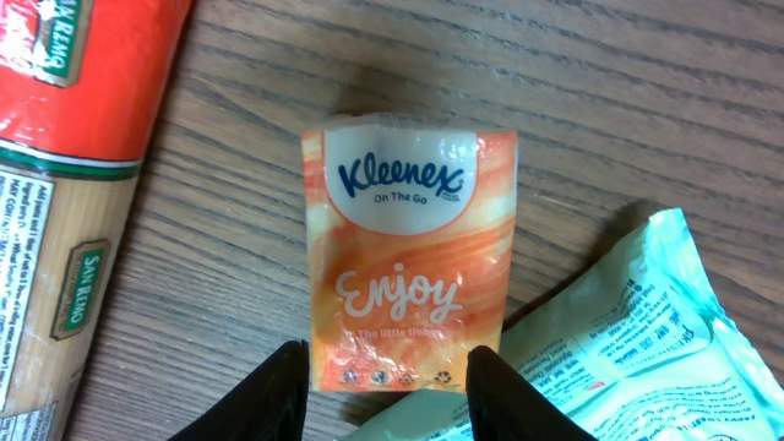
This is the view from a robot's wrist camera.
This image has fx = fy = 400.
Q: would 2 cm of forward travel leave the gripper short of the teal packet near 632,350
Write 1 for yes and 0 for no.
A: 0
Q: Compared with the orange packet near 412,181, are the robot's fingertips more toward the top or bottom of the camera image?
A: bottom
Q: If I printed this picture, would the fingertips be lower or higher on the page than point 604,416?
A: higher
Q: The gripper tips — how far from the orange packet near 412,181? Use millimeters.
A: ~44 mm
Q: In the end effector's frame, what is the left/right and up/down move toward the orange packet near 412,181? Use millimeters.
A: right by 5 mm, up by 43 mm
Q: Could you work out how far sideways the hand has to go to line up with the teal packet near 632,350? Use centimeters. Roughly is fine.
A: right by 6 cm
